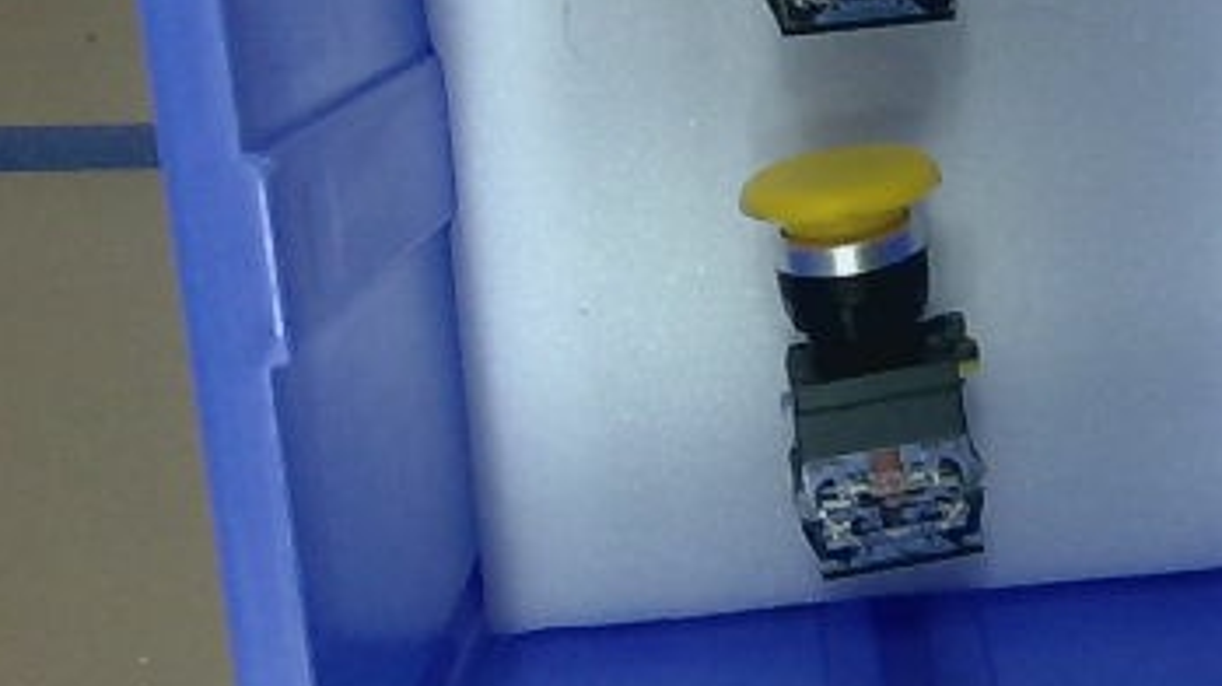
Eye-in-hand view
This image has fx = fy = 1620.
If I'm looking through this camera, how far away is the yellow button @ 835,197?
29.8 cm
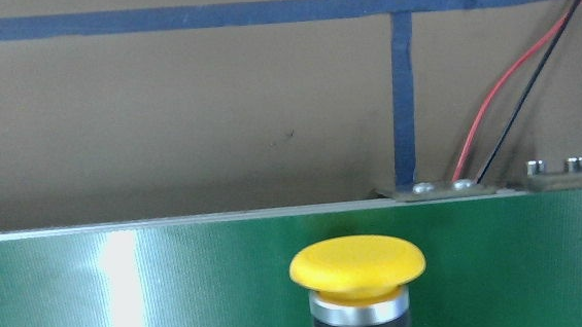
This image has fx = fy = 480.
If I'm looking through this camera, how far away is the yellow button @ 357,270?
13.4 cm
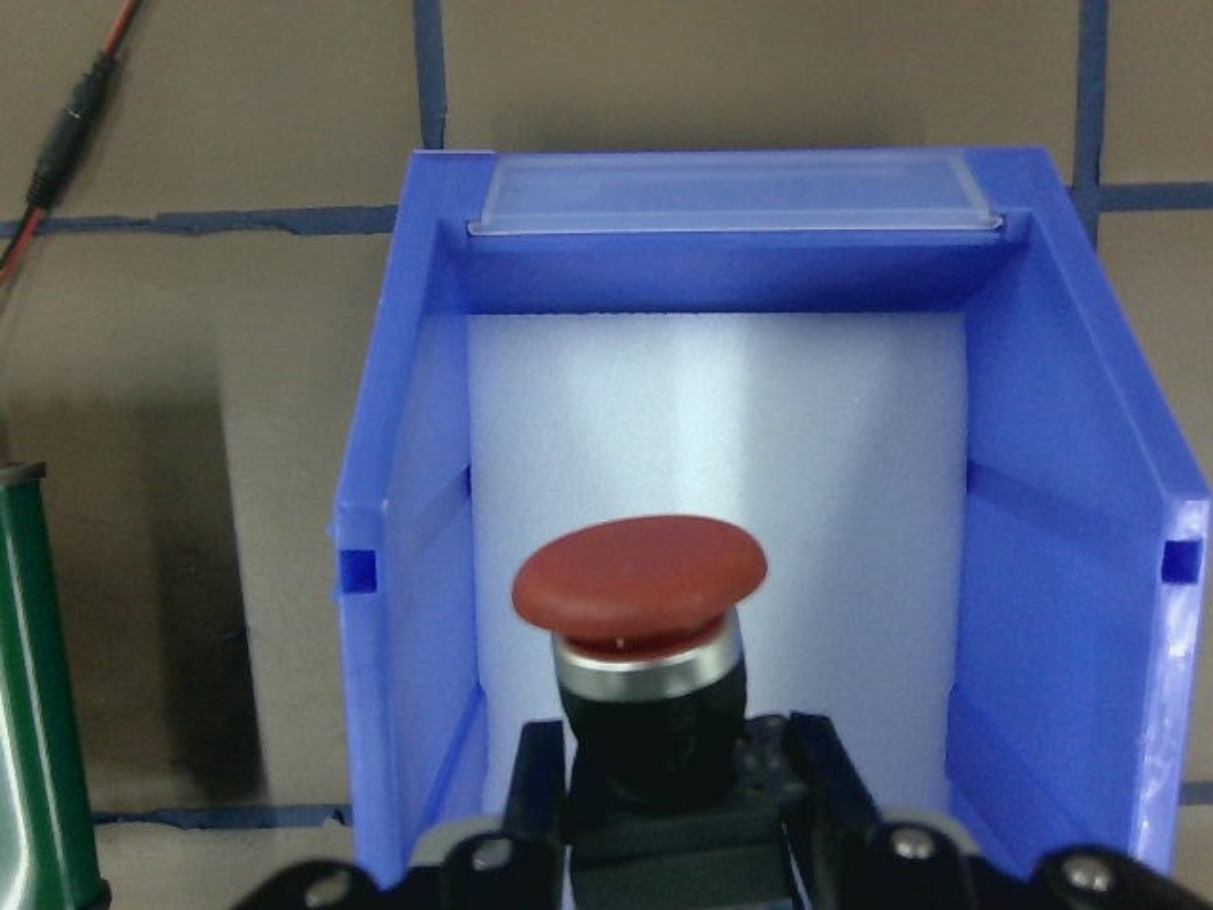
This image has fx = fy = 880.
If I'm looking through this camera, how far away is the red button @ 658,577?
14.0 cm
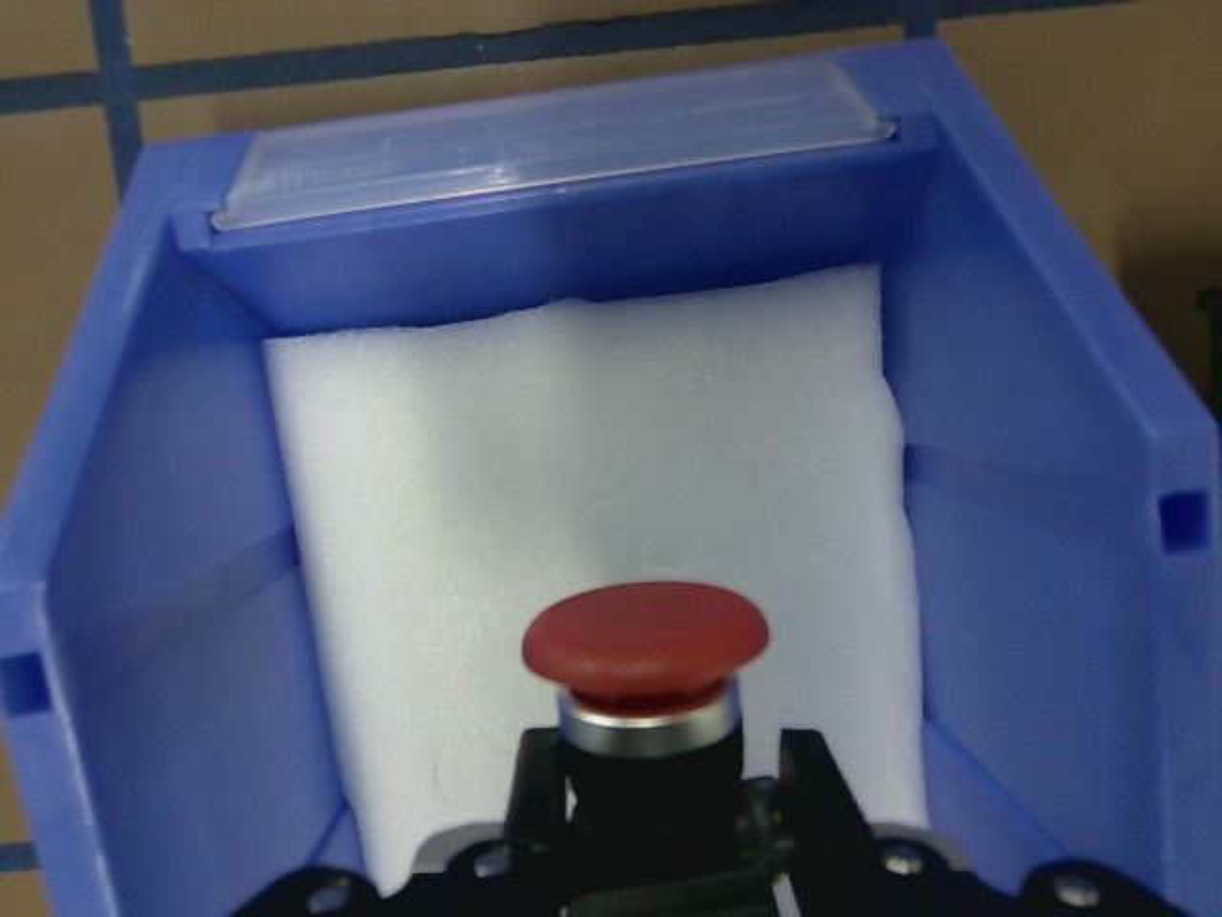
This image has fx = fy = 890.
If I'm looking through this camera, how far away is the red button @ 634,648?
14.0 cm
